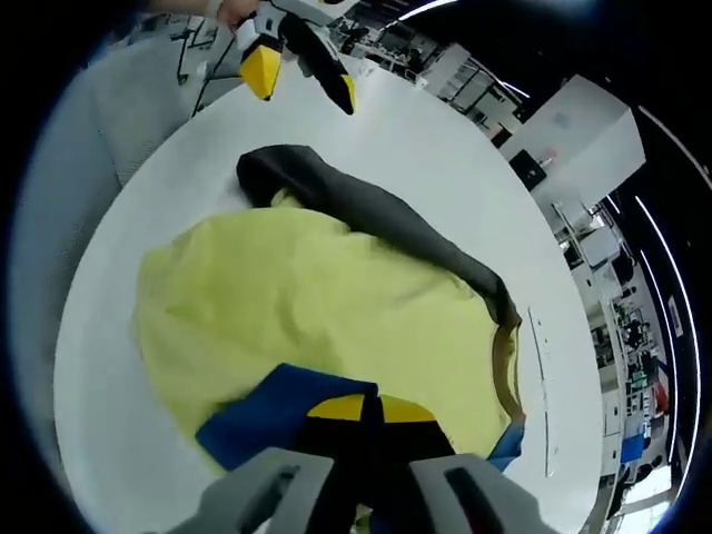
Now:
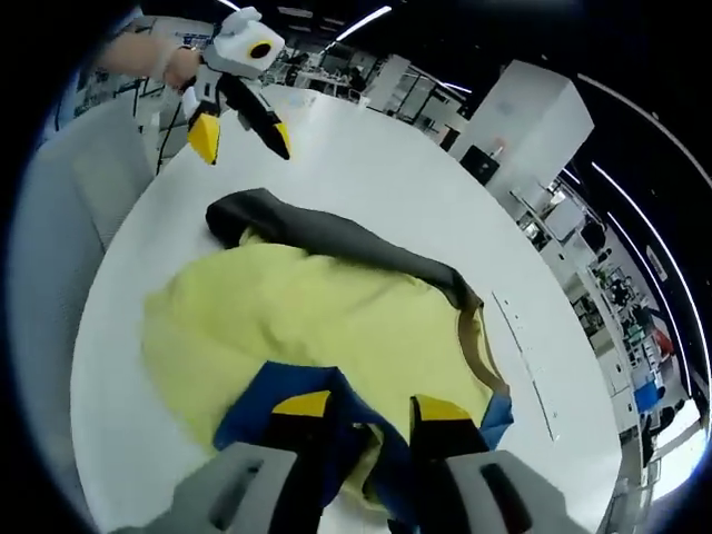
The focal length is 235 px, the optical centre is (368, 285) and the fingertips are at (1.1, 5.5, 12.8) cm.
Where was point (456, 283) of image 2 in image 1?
[499, 293]
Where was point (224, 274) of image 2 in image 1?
[246, 238]
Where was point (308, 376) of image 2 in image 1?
[335, 382]
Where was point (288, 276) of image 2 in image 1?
[323, 251]
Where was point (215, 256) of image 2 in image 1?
[241, 213]
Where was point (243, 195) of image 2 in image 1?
[284, 149]
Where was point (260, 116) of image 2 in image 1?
[325, 63]
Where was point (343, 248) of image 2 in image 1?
[389, 230]
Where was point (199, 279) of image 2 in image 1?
[215, 240]
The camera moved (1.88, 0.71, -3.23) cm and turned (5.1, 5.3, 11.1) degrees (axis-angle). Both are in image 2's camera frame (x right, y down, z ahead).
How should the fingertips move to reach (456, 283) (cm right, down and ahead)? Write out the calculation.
In image 1: (499, 293)
Lens distortion: too large to triangulate
Depth by eye ≈ 31.5 cm
Right of the camera ≈ 12.5 cm
Down from the camera ≈ -0.3 cm
Offset = (right, down, depth) - fingertips = (12.5, -0.3, 31.5) - (1.1, 5.5, 12.8) = (11.4, -5.8, 18.7) cm
If I closed now, would that point be between the fingertips? no
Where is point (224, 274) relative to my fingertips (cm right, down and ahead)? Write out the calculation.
In image 1: (246, 238)
Lens distortion: too large to triangulate
Depth by eye ≈ 16.4 cm
Right of the camera ≈ -11.6 cm
Down from the camera ≈ -0.9 cm
Offset = (right, down, depth) - fingertips = (-11.6, -0.9, 16.4) - (1.1, 5.5, 12.8) = (-12.7, -6.4, 3.6) cm
If I closed now, would that point be between the fingertips? no
